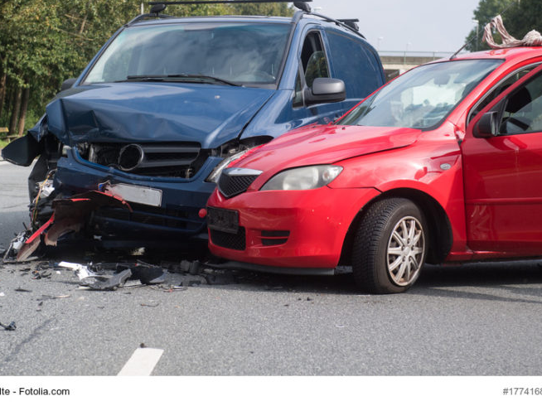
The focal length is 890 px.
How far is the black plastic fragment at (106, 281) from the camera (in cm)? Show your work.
Edges: (80, 286), (131, 274)
Actual size ≈ 35.6 cm
Size in pixels = √((131 − 80)² + (286 − 274)²) = 52 px
Depth = focal length × actual size ÷ size in pixels = 890 × 35.6 ÷ 52 = 609.3 cm
